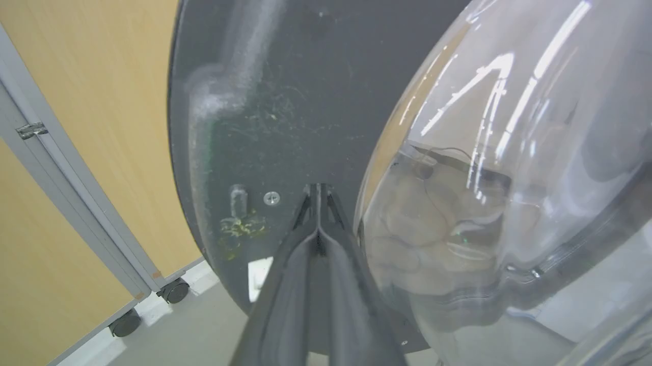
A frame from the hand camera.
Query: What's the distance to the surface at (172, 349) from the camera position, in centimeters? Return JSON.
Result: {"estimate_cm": 56.1}
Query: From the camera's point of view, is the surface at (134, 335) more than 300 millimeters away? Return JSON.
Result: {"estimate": true}
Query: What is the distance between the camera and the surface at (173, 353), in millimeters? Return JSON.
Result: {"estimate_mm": 553}
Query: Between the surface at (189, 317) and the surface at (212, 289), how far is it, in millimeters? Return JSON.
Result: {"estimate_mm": 87}
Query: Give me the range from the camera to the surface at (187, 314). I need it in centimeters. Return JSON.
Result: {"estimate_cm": 63.5}
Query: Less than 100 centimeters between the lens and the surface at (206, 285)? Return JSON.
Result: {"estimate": true}
